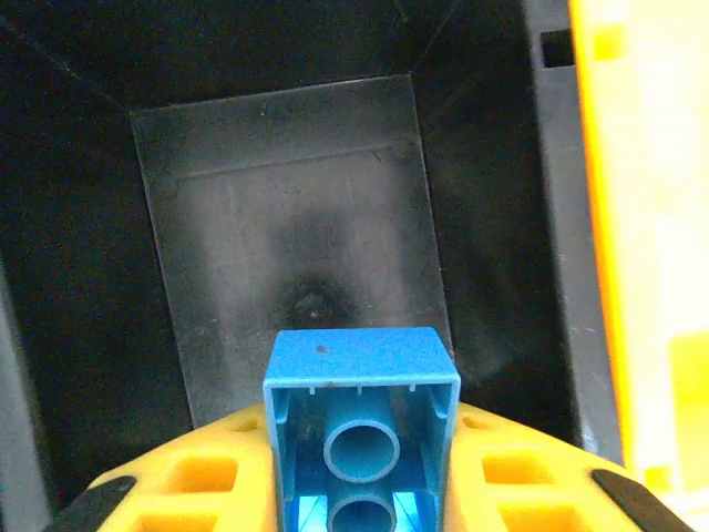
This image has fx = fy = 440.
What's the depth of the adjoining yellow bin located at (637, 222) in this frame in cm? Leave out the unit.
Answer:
8.5
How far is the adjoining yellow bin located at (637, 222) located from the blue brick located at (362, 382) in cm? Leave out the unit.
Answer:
6.3
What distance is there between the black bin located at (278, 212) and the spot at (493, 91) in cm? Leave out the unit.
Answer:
8.1
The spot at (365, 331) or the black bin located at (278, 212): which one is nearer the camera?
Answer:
spot at (365, 331)
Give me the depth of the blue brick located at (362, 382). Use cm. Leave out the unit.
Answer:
6.8
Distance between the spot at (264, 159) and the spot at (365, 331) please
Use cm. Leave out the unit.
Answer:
9.0
